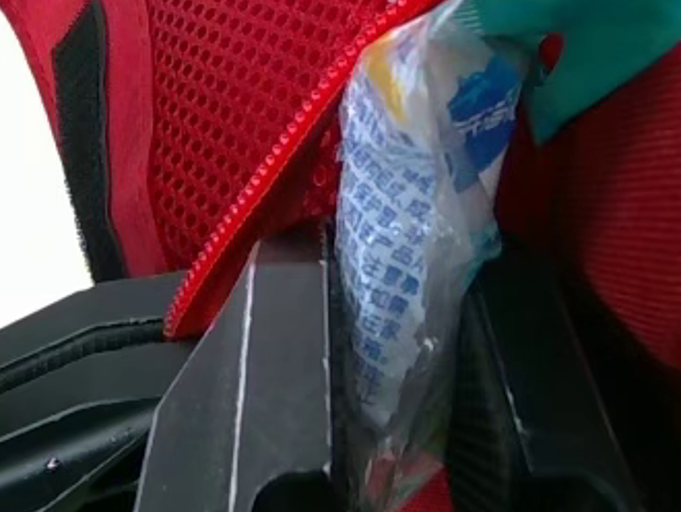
How far away from the viewer does the surface at (452, 325) sit?
=> Its depth is about 7.1 cm.
How far away from the viewer does the surface at (640, 160) sit?
=> Its depth is about 7.6 cm.
How far away from the viewer does the surface at (335, 343) sit?
=> Its depth is about 6.7 cm.
How far away from the viewer does the surface at (157, 413) sit?
=> Its depth is about 6.4 cm.
How far away from the viewer does the surface at (87, 9) sit?
=> Its depth is about 14.7 cm.
How far away from the viewer does the surface at (178, 442) sit?
=> Its depth is about 6.2 cm.
I need the actual distance from the surface at (452, 325) to the surface at (178, 442), not the on-screen one.
=> Roughly 2.5 cm in a straight line.
